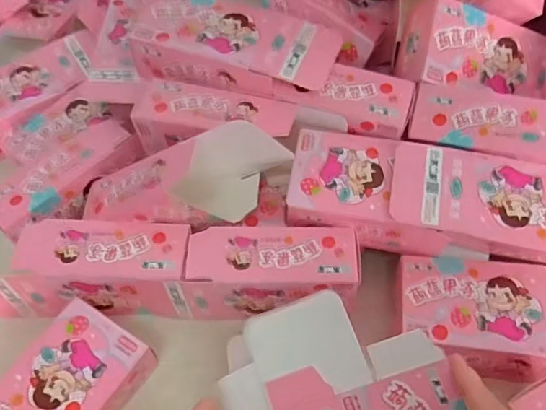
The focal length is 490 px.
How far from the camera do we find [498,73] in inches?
15.82

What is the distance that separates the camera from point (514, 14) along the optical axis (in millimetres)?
399

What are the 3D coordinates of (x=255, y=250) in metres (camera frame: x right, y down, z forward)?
(-0.013, 0.033, 0.364)

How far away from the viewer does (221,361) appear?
375mm

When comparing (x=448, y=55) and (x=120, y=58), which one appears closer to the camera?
(x=448, y=55)

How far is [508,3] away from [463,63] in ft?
0.21

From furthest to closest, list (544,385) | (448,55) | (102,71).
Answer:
(102,71), (448,55), (544,385)

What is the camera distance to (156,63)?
0.41m

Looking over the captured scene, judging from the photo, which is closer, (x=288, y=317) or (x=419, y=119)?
(x=288, y=317)

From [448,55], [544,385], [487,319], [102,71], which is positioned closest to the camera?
[544,385]

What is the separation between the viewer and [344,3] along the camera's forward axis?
429mm

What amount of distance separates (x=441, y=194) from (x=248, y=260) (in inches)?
5.93

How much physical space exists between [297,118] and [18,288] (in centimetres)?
25.0

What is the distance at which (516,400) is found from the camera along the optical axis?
0.30m

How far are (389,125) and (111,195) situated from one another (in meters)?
0.22

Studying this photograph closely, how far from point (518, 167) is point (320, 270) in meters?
0.17

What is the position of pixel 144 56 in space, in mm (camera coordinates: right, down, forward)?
(-107, -124, 413)

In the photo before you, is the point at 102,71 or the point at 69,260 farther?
the point at 102,71

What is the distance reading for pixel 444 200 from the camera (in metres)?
0.36

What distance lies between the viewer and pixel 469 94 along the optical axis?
38.1cm

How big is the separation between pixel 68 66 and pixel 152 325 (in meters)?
0.29

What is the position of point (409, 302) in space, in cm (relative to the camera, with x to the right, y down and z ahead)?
(10.2, 7.2, 36.3)

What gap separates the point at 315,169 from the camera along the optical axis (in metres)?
0.38
